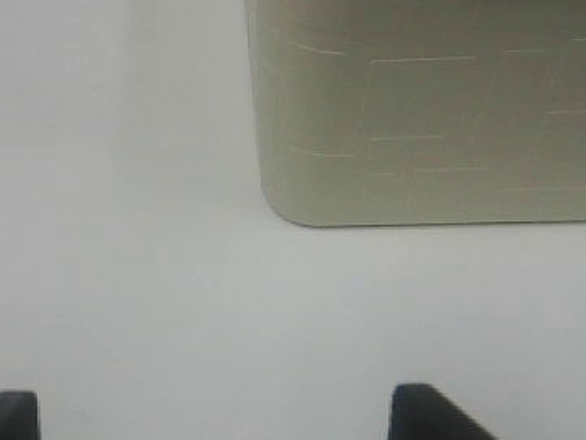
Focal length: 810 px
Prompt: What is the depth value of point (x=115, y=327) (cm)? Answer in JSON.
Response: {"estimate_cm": 40.6}

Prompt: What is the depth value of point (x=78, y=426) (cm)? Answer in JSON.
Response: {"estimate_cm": 37.1}

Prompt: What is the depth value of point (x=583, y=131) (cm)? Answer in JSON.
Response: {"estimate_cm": 41.0}

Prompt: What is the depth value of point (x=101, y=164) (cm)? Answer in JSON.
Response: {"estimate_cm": 47.9}

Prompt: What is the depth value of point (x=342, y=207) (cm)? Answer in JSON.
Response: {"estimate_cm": 44.2}

